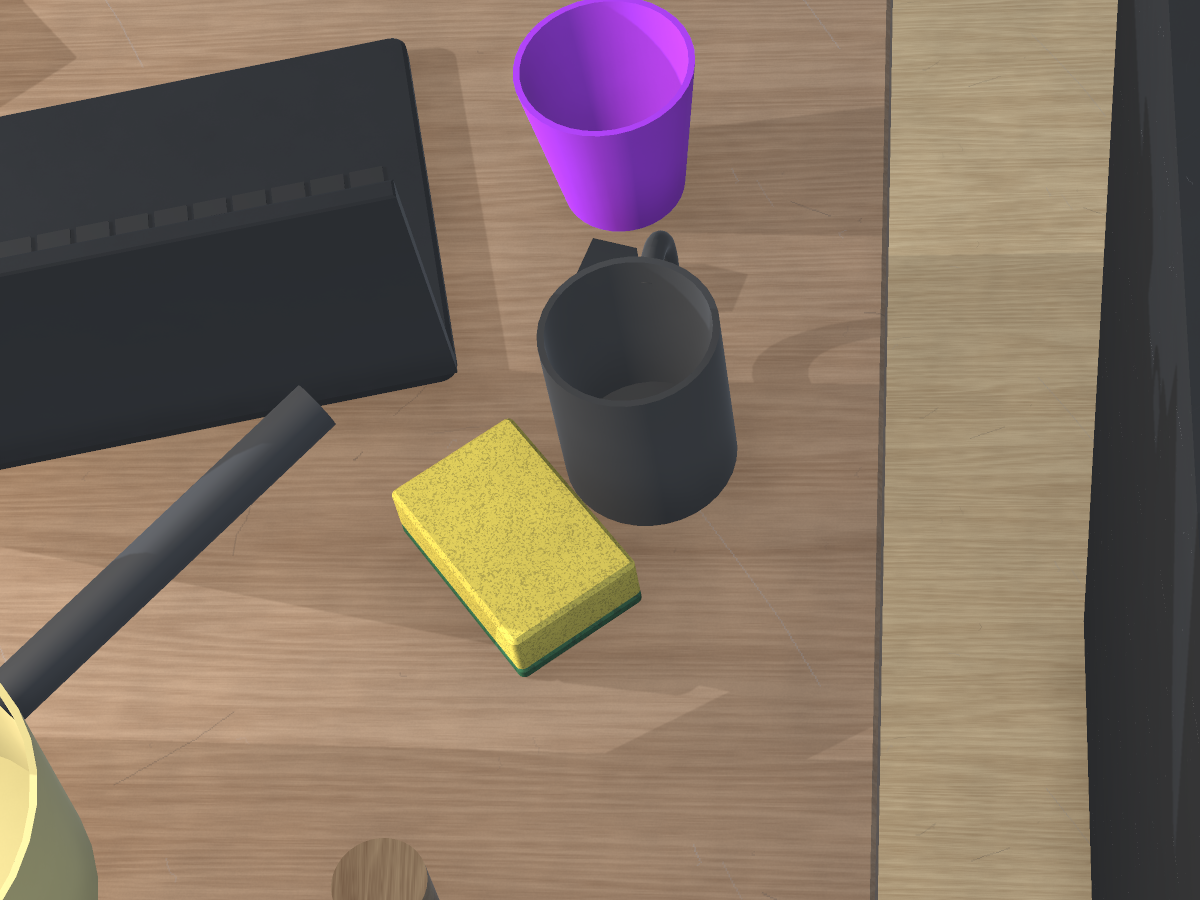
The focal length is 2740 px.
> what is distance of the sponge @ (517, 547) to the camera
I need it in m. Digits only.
1.16
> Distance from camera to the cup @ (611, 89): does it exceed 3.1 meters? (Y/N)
N
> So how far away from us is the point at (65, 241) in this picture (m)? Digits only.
1.30
